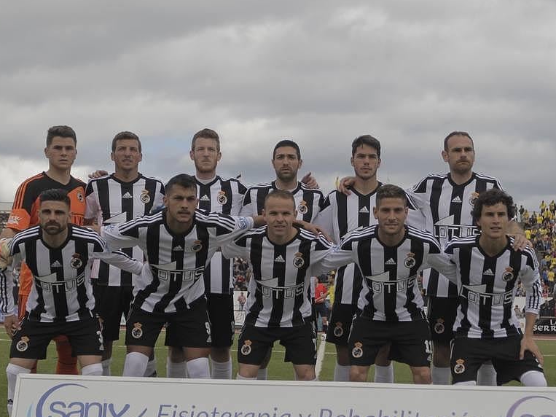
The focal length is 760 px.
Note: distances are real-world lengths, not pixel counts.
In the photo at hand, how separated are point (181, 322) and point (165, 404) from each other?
3.81 ft

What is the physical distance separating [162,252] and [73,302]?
0.74 metres

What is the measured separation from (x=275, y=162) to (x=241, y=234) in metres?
0.89

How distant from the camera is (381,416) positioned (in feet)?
15.1

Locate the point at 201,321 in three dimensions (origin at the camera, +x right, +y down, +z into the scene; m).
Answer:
(-0.59, 0.86, 5.84)

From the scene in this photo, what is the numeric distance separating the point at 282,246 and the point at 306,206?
3.33 ft

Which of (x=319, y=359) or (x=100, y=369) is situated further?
(x=319, y=359)

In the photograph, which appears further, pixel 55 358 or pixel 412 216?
pixel 55 358

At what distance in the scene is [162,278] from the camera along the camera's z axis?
19.0ft

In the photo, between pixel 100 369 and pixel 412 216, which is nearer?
pixel 100 369

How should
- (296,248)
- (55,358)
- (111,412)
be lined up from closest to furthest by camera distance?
(111,412) < (296,248) < (55,358)

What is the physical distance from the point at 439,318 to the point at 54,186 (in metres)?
3.31

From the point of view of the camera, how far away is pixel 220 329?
6.40m

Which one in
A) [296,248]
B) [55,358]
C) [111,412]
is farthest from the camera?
[55,358]

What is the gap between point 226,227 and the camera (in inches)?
227

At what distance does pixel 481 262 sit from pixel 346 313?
129cm

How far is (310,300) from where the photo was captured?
19.8 ft

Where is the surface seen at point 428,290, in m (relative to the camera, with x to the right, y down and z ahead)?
(1.25, 0.68, 6.32)

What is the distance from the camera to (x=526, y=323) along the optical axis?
18.6 ft

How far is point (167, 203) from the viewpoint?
570cm

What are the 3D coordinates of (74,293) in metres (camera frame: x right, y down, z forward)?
(-1.46, 0.61, 5.46)

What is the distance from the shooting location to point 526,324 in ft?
18.5

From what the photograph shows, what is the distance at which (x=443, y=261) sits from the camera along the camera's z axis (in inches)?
222
